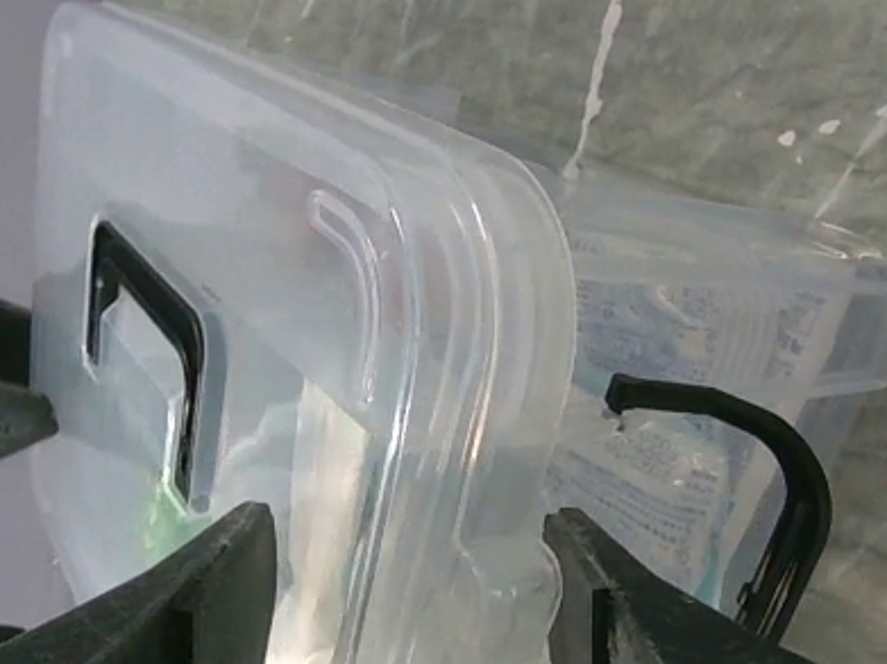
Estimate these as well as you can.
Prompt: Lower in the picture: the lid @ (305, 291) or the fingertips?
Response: the fingertips

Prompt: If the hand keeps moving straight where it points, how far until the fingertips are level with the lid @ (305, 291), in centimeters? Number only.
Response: 2.5

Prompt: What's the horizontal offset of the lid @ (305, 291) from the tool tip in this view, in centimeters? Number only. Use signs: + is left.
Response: 2.0

